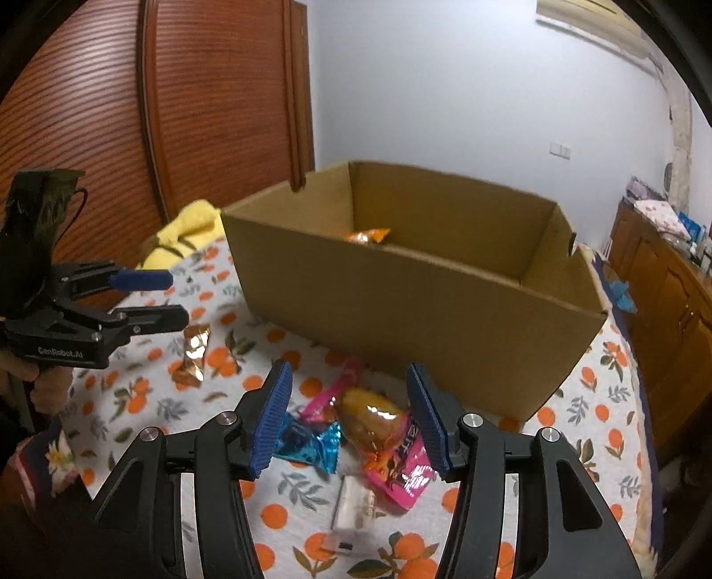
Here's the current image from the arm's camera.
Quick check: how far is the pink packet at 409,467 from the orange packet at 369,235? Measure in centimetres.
30.4
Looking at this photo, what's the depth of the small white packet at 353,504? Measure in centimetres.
13.2
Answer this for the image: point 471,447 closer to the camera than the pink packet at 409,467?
yes
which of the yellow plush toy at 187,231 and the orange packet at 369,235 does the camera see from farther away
yellow plush toy
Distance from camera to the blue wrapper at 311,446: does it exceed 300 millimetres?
no
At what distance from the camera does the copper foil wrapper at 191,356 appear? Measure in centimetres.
23.0
